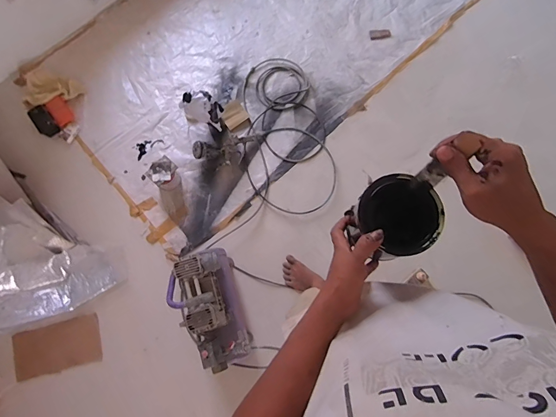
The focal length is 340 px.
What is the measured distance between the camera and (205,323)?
1.05 meters

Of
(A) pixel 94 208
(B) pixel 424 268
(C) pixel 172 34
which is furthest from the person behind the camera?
(C) pixel 172 34

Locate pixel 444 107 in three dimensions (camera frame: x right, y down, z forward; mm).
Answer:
(784, -478, 1607)

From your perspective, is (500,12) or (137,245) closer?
(137,245)

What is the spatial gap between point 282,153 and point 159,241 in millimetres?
665

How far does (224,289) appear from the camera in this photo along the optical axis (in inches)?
49.25

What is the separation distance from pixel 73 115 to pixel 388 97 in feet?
4.79

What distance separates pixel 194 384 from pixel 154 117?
1.19 meters

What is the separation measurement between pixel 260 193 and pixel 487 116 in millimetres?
1114

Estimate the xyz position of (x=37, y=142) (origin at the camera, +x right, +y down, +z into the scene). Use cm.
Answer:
(-108.4, -29.7, 153.4)

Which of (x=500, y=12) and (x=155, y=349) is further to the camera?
(x=500, y=12)

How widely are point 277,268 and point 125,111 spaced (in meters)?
1.02

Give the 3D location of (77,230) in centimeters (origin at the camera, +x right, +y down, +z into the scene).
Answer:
(-87.8, 9.4, 149.3)

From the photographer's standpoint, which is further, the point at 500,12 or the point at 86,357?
the point at 500,12

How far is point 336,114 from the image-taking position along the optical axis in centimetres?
157.3

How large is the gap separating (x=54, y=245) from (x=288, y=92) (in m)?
1.19

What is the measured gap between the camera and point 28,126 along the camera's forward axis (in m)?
1.55

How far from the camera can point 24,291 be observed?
135.5 centimetres

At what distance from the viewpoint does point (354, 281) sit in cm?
43.9

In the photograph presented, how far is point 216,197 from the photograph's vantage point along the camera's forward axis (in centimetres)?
152.4

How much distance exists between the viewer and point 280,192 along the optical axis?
58.83 inches

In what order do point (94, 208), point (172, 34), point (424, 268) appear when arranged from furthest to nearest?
point (172, 34) → point (94, 208) → point (424, 268)

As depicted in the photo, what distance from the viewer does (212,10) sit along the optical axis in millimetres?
1695
